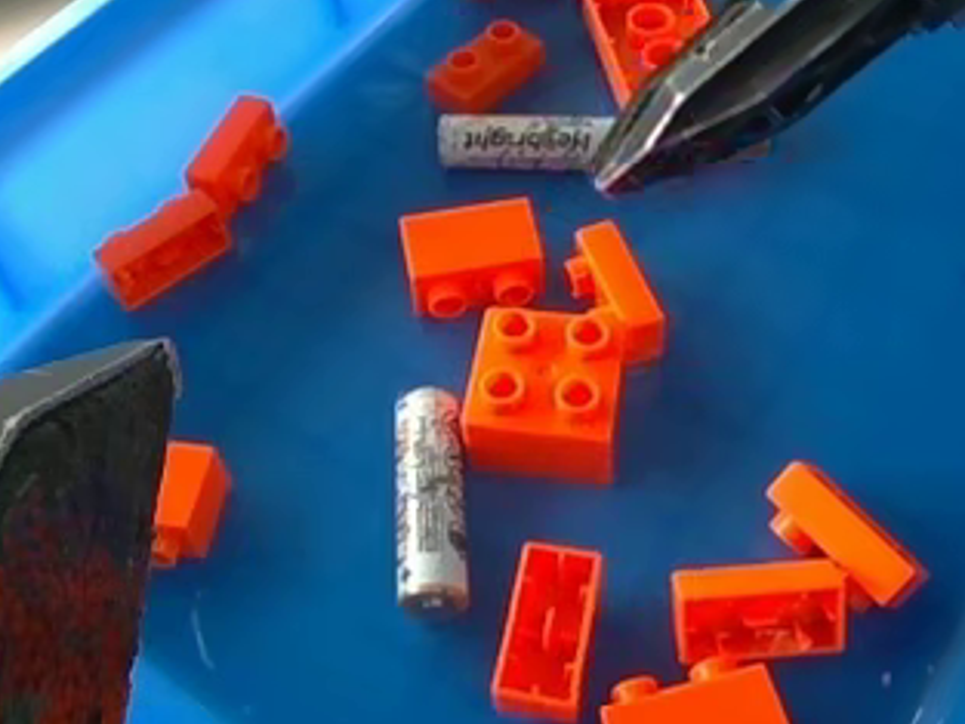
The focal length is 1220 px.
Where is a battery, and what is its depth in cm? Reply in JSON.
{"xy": [430, 528], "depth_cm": 22.1}
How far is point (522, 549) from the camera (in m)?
0.23
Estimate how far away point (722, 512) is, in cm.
23.0
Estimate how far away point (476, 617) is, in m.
0.22
